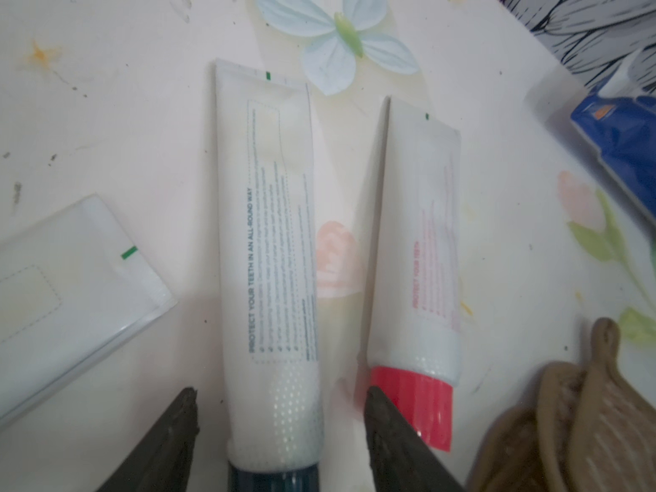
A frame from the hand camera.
To grasp the yellow scribble at (x=43, y=57), the jaws have to slide left.
The lateral correction needed for the pink cap is to the right.
Depth-wise, along the approach, the yellow scribble at (x=43, y=57) lies in front of the fingers by 75 millimetres.
